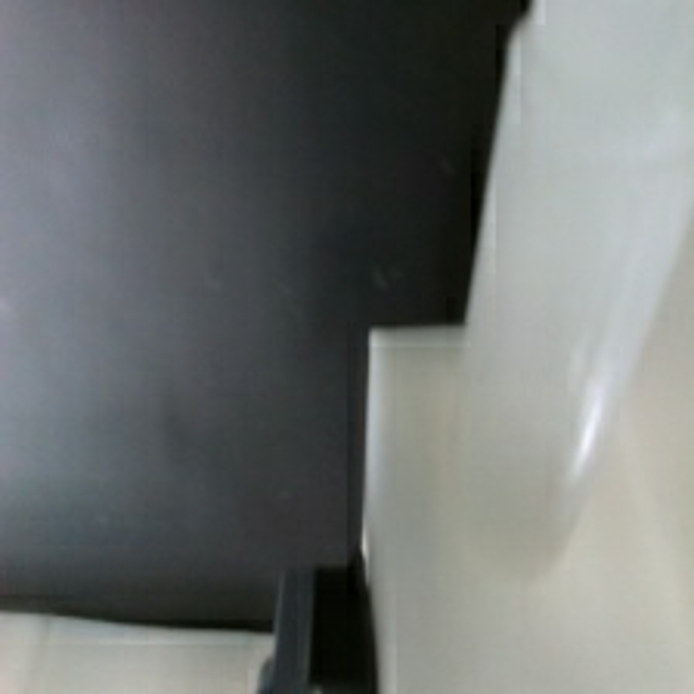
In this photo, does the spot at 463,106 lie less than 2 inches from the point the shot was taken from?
No

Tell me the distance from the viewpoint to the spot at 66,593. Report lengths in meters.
0.125 meters

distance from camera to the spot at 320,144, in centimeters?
7.0 centimeters

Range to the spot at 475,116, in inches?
2.7 inches

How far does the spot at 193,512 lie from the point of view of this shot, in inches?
4.3 inches

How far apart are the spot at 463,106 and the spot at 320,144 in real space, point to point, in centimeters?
2.0 centimeters

